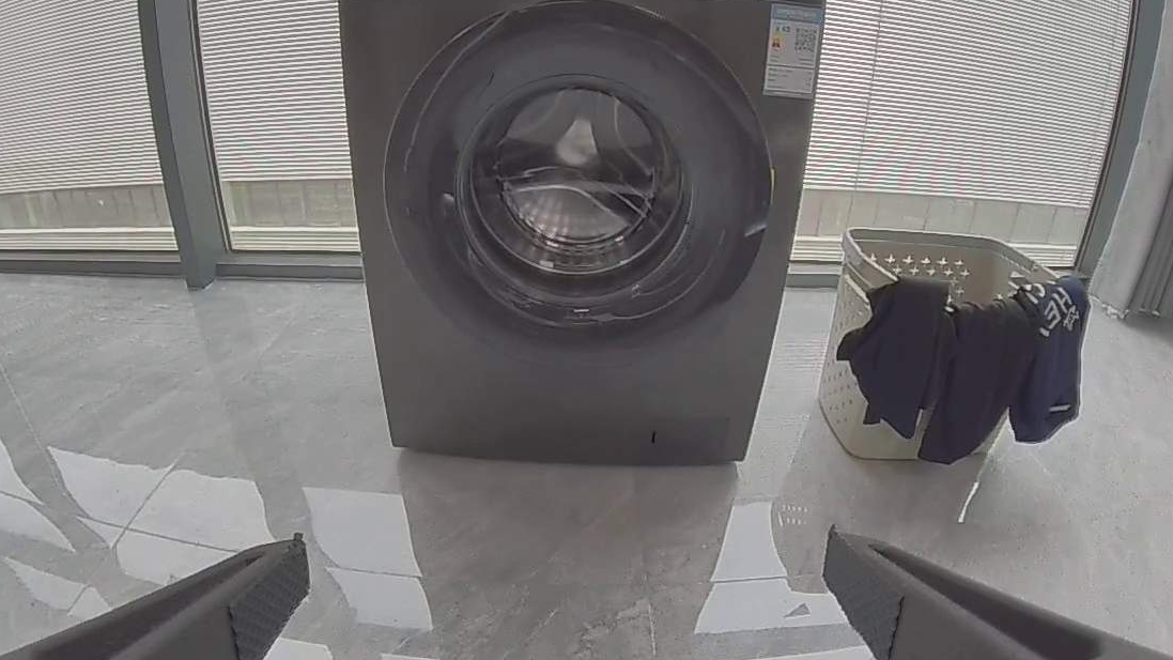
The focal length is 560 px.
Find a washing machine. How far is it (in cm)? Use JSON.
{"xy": [580, 76], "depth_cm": 62.6}
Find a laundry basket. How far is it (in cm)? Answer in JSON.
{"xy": [978, 270], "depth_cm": 94.1}
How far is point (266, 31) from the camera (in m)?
1.330
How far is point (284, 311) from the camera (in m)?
1.360
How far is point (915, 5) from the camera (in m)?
1.275
